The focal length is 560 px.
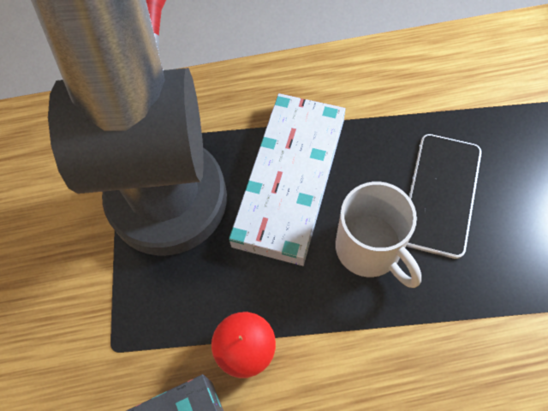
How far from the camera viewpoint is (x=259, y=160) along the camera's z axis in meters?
0.67

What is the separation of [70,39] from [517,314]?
0.52 meters

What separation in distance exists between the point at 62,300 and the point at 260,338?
0.24 m

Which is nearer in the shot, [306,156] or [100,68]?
[100,68]

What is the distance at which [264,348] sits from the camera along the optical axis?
1.818ft

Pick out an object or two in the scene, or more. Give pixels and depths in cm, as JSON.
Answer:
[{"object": "mug", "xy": [378, 228], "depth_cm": 65.2}, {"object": "phone", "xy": [443, 194], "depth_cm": 66.2}, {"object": "box", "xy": [288, 180], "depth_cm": 65.4}]

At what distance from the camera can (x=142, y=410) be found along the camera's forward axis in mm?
521

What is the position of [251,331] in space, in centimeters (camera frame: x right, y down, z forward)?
(-2.2, 12.5, 55.5)

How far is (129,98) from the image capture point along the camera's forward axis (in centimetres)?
46.3

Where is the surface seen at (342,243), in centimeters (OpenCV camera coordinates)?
(7.3, 4.1, 59.5)

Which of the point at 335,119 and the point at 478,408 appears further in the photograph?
the point at 335,119

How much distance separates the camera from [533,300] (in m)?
0.61

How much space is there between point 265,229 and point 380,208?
0.13 meters

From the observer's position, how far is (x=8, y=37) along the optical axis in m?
1.58

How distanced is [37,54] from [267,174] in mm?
1161

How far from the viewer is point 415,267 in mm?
558

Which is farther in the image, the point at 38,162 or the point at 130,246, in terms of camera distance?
the point at 38,162

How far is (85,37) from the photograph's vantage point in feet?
1.37
